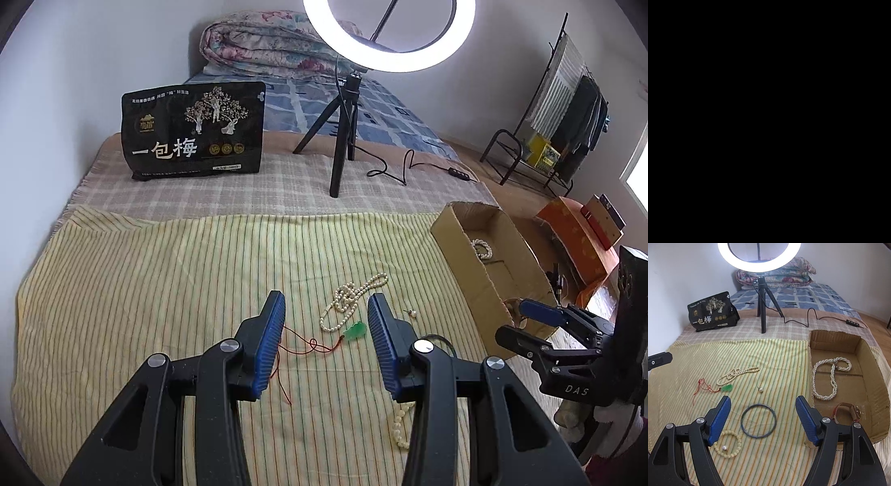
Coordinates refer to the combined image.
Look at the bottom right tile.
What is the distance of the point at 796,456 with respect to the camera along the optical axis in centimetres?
15.0

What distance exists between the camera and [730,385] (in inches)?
10.13

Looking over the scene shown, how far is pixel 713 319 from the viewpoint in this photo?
427 millimetres

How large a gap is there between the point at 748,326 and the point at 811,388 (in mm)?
349

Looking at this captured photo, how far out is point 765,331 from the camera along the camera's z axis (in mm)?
399

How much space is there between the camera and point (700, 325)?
17.43 inches

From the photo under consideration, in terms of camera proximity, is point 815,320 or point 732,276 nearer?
point 815,320

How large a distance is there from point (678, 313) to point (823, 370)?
73.2 centimetres

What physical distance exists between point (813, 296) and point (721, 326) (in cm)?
67.5

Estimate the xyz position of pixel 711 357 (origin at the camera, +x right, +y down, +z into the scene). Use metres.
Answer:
(-0.182, -0.024, 0.332)

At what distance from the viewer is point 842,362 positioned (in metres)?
0.259

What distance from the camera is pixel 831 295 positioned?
75.0cm

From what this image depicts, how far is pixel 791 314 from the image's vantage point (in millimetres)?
463

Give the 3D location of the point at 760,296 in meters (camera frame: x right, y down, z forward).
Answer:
(-0.028, -0.233, 0.347)

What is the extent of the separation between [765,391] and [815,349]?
178 mm

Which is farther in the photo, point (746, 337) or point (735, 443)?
point (746, 337)

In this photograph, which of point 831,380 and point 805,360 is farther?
point 805,360
